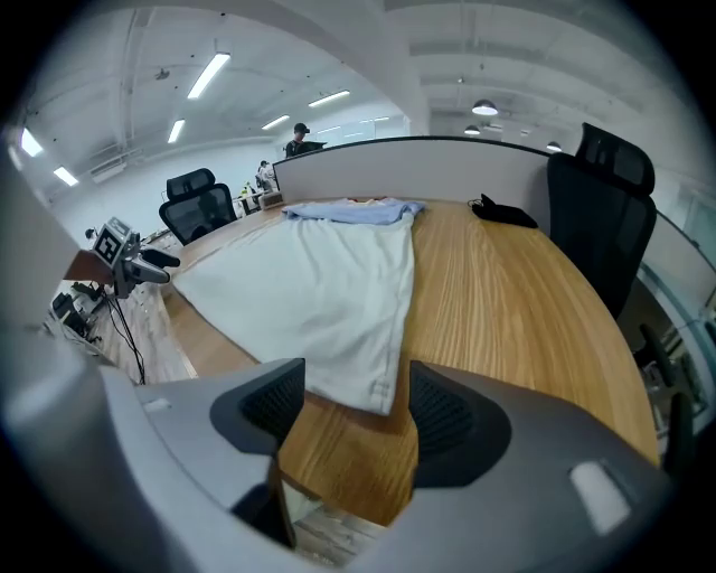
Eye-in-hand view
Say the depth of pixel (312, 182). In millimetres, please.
827 mm
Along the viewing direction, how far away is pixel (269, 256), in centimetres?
30.4 cm
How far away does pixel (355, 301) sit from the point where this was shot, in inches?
7.1 in
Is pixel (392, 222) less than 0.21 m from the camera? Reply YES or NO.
NO
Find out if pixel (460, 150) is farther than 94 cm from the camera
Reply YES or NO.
NO
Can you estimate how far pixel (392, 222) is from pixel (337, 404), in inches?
14.0 in
